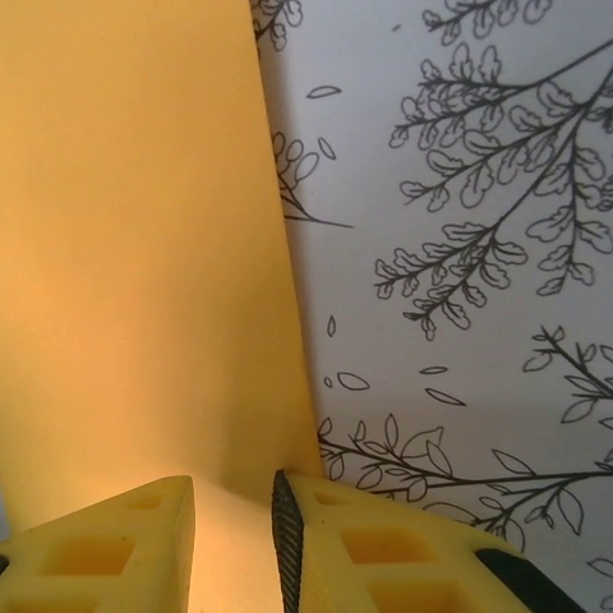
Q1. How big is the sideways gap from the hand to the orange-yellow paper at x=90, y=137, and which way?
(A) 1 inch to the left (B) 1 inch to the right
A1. (A)

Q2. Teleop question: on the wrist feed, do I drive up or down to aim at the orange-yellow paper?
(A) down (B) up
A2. (B)

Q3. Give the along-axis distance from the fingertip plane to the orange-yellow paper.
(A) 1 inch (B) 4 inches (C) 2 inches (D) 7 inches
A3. (A)

